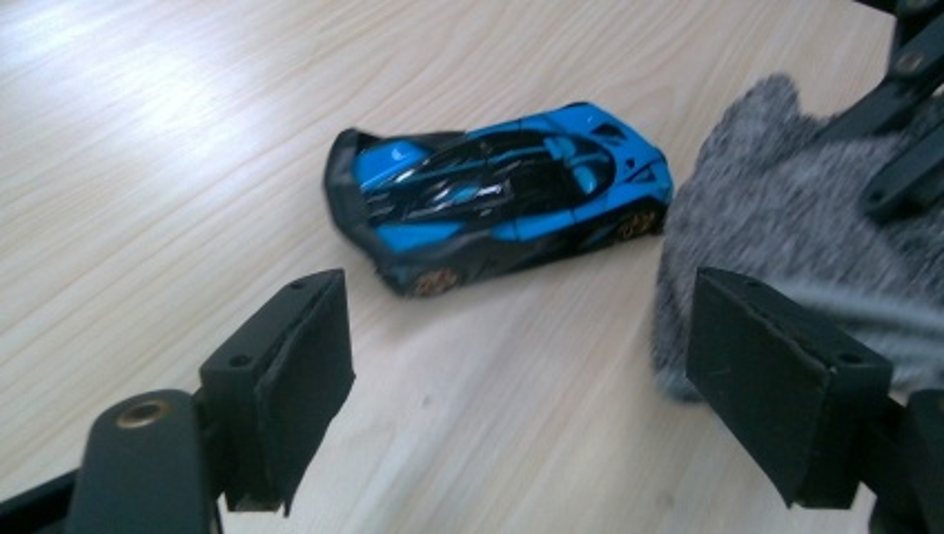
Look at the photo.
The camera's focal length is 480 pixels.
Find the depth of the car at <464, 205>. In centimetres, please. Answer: 18.1 centimetres.
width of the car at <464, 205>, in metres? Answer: 0.060 metres.
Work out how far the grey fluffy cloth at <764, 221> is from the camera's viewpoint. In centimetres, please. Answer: 14.9 centimetres.
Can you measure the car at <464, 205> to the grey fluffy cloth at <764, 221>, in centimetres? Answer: 9.9 centimetres.
